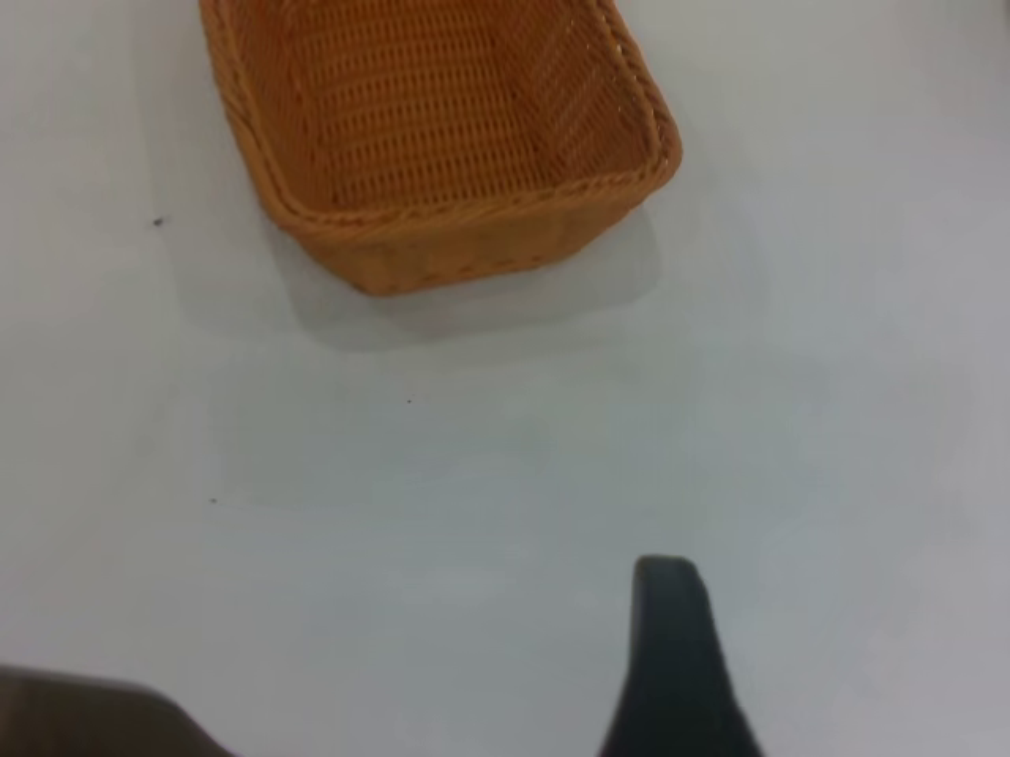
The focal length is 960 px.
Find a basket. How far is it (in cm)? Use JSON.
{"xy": [436, 142], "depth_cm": 54.4}
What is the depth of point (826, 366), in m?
0.50
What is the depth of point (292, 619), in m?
0.42
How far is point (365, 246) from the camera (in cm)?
41.8
